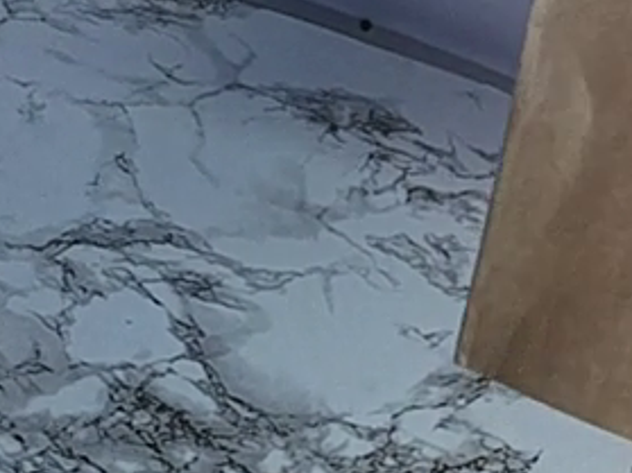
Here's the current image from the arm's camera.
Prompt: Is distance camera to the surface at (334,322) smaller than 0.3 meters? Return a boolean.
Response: False

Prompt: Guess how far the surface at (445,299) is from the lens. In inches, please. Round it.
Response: That's 18 inches.

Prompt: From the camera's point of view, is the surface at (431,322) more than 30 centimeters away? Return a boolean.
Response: True

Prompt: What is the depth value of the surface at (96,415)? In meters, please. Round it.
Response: It's about 0.34 meters away.

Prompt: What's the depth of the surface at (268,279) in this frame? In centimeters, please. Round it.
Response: It's about 41 centimeters away.

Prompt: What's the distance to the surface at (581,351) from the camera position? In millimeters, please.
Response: About 182 millimeters.

